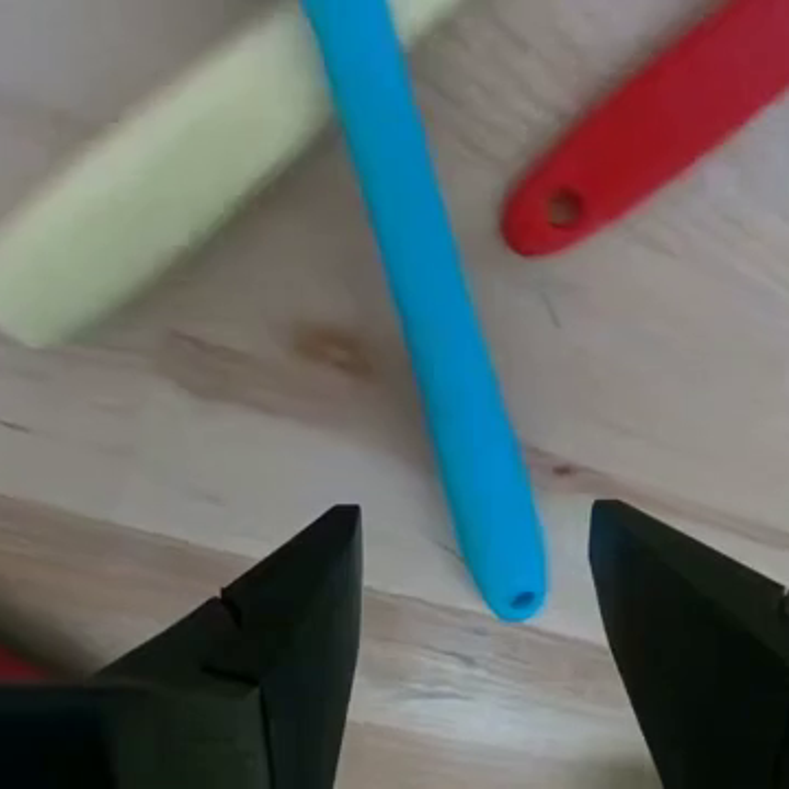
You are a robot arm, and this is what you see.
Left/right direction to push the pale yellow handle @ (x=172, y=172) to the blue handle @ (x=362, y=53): right.
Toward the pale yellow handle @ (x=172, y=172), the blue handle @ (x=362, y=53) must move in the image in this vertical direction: down.
